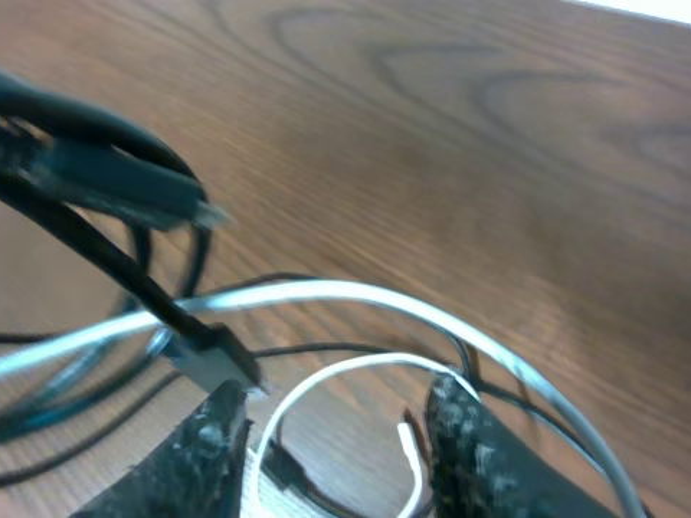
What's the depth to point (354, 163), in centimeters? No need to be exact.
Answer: I'd estimate 36 cm.
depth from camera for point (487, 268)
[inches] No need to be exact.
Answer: 12 in or so.
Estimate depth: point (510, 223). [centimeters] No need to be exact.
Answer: 31 cm, roughly.
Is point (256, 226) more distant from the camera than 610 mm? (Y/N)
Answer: N.
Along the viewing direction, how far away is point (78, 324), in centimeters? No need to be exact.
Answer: Around 36 cm.
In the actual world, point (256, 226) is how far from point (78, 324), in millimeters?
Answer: That's roughly 161 mm.
